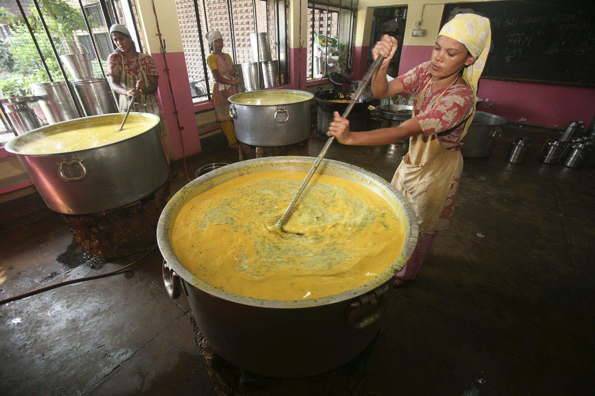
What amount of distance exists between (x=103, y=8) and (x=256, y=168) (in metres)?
3.82

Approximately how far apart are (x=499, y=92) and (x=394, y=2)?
408cm

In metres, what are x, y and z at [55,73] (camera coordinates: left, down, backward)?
(3.21, -1.64, -3.43)

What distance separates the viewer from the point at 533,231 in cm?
315

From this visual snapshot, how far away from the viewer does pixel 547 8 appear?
590cm

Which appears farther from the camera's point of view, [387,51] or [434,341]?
[434,341]

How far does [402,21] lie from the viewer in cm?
1014

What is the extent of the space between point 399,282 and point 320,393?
4.38 feet

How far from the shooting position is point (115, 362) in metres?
1.86

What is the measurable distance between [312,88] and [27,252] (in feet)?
24.1

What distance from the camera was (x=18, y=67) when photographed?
10.5 feet

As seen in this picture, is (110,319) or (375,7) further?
(375,7)

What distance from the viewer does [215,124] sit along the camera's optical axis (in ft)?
17.9

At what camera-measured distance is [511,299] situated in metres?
2.30

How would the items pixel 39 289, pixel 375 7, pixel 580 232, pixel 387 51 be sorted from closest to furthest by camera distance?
pixel 387 51
pixel 39 289
pixel 580 232
pixel 375 7

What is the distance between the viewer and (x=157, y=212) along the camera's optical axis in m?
2.82

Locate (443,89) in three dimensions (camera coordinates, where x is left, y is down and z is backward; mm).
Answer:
(-917, -680, -1630)

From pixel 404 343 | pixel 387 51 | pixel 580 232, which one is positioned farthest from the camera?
pixel 580 232

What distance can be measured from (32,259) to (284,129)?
3.06 meters

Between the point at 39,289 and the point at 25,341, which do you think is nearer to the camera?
the point at 25,341

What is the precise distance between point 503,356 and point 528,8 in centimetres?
801

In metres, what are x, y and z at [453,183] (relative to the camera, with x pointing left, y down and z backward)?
(-1.16, -0.11, -1.93)

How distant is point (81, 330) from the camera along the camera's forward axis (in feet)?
6.73
